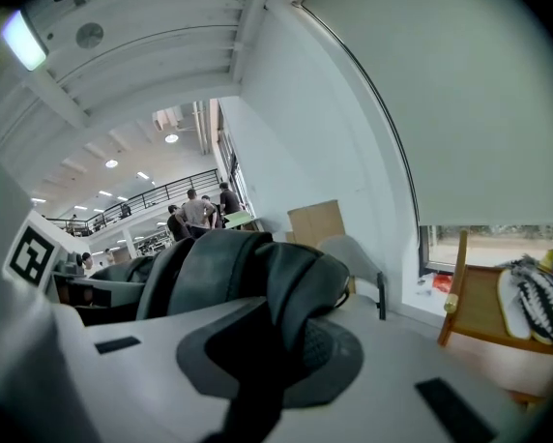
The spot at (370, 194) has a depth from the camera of 640 mm.
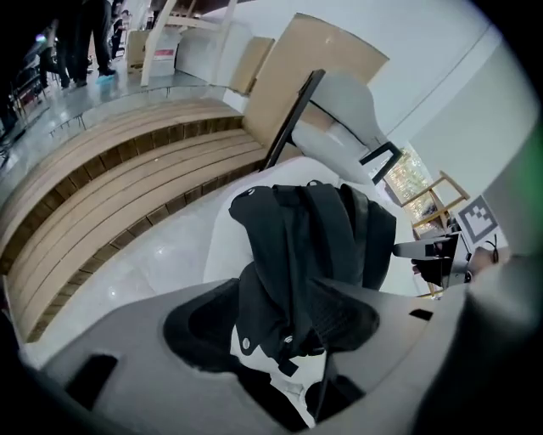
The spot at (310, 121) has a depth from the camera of 667 mm.
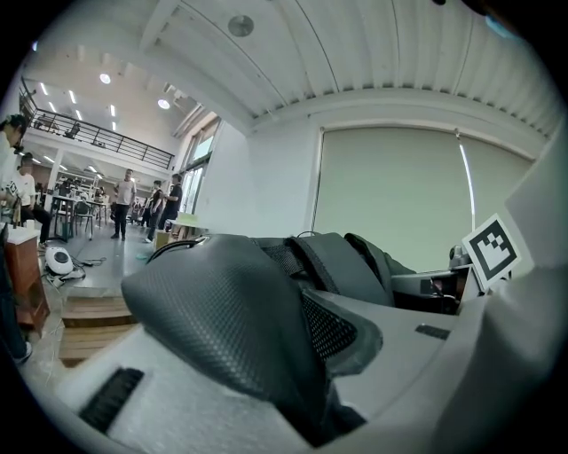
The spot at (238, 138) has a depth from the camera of 2130 mm.
